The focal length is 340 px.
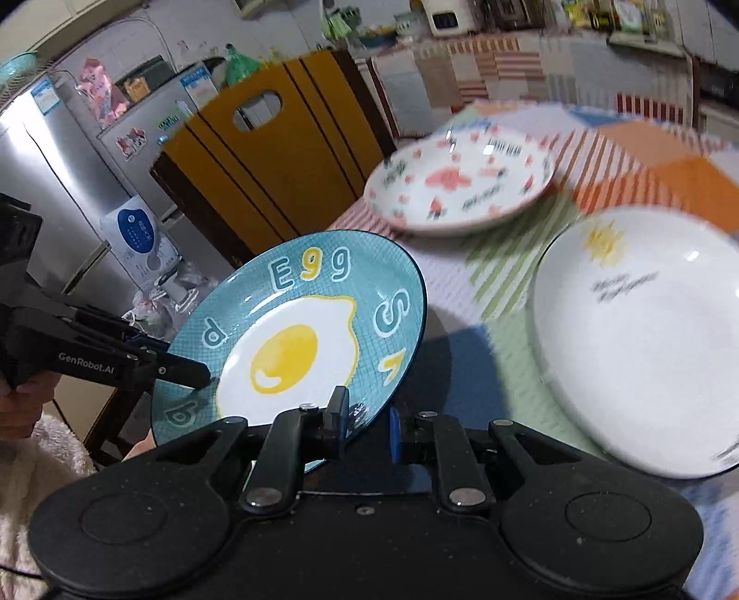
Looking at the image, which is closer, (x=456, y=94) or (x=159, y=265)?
(x=456, y=94)

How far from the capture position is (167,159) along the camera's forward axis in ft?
1.33

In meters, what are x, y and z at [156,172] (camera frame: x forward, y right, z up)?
(0.401, -0.301, 0.215)

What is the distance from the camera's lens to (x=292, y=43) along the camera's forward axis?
1.76 meters

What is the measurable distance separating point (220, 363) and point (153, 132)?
3.592 ft

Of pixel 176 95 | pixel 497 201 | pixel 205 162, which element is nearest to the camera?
pixel 497 201

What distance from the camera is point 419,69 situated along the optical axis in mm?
1149

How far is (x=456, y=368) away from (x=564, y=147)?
12.74 inches

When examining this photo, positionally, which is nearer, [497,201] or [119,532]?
[119,532]

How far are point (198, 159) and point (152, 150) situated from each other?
2.356ft

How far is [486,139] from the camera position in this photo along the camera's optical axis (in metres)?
0.35

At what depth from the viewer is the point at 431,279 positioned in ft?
0.93

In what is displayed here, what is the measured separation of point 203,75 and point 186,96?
0.10 meters

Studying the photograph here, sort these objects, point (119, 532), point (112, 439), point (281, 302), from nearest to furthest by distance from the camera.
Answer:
point (119, 532) → point (281, 302) → point (112, 439)

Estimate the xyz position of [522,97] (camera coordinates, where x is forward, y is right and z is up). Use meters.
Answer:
(0.974, 0.583, 0.822)

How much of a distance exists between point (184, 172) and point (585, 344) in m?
0.52

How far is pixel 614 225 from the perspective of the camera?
0.640 feet

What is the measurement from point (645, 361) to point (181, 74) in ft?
4.35

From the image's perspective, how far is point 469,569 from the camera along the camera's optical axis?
0.04 meters

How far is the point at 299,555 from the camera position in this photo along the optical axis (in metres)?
0.04

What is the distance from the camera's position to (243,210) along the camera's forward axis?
50.2 cm

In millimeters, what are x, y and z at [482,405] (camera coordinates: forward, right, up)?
(201, 73, -53)

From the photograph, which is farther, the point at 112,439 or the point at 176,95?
the point at 112,439
